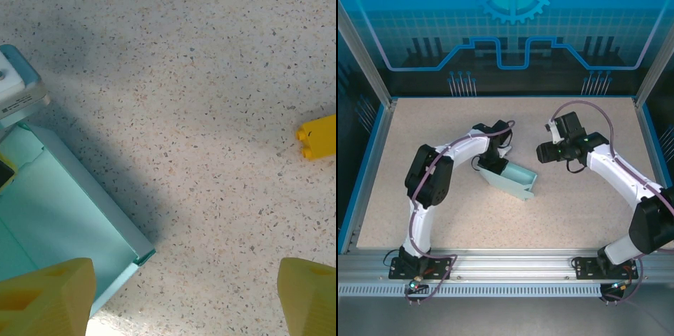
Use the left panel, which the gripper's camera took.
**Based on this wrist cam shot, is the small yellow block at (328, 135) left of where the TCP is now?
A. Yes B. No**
B. No

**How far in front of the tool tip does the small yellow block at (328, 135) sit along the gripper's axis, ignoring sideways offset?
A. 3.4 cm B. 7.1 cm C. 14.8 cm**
C. 14.8 cm

